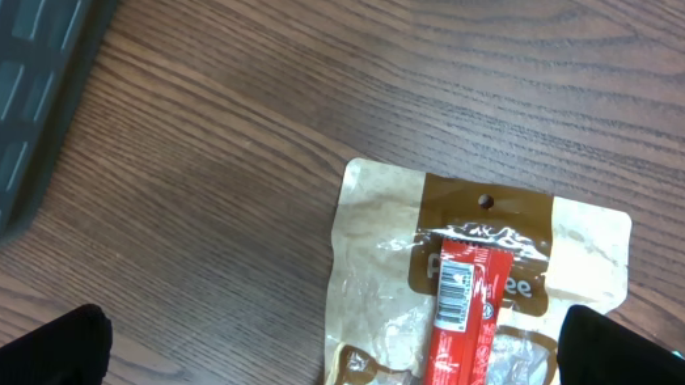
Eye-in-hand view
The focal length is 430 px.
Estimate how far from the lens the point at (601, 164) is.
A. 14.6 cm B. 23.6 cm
B
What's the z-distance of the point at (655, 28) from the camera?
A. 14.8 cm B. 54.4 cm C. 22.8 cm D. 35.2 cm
C
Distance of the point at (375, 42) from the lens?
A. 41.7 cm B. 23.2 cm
B
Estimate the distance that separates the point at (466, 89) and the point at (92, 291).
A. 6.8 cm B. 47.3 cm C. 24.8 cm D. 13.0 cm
C
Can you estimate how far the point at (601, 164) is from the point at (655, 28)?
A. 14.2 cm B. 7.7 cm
B
